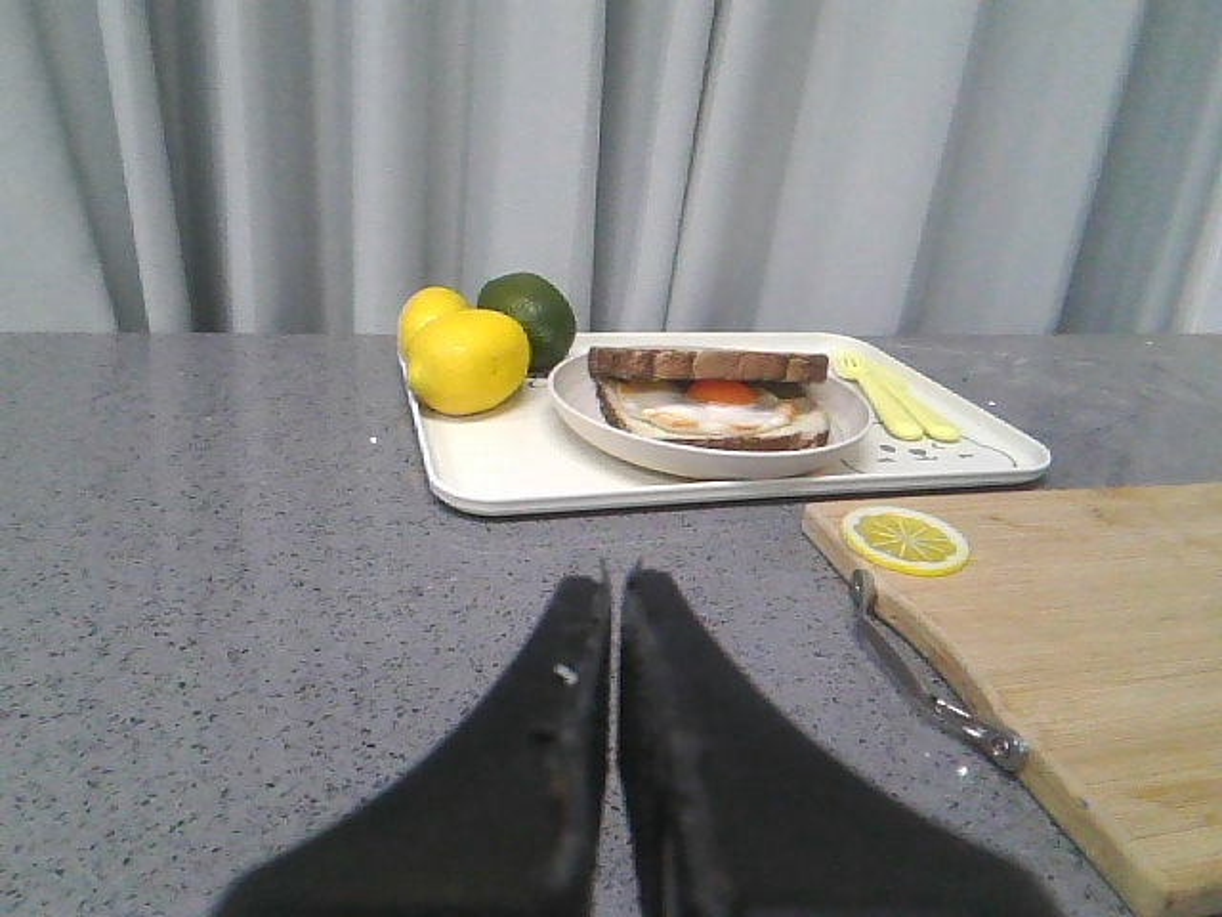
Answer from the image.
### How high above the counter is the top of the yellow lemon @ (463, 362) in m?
0.059 meters

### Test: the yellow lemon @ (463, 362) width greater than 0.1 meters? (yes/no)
no

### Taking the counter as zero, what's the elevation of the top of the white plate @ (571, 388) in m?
0.031 meters

